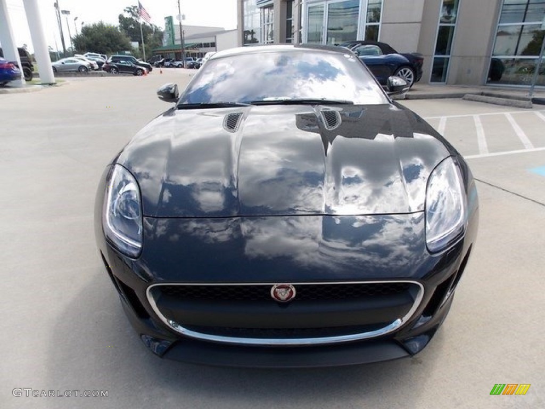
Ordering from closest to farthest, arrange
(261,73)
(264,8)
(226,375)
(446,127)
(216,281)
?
(216,281) < (226,375) < (261,73) < (446,127) < (264,8)

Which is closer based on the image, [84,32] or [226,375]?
[226,375]

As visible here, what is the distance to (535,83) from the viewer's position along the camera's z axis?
512 inches

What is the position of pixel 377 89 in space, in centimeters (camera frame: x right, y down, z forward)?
(81, -90, 289)

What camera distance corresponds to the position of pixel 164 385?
1.65 m

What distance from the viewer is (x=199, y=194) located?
63.8 inches

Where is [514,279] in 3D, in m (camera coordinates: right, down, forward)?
(1.56, 0.48, 2.38)

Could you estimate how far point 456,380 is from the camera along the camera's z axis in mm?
1664

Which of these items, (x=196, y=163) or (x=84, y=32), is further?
(x=84, y=32)

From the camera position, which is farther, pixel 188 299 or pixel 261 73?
pixel 261 73

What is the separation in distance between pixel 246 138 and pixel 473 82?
1524cm

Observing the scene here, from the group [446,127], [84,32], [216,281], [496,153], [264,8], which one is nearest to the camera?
[216,281]

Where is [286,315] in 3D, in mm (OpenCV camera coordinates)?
(50, 409, 1370)

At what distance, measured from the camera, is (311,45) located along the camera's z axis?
343 cm

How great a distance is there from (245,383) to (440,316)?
0.89 m

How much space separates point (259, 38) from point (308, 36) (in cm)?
2027

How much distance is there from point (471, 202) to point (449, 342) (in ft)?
2.37

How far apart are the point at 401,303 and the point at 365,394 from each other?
1.62 ft

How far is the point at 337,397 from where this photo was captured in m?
1.58

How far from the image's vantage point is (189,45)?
73438 millimetres

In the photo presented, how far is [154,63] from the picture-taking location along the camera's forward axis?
65.4m

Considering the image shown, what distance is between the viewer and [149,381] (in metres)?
1.68

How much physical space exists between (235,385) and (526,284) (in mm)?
1916
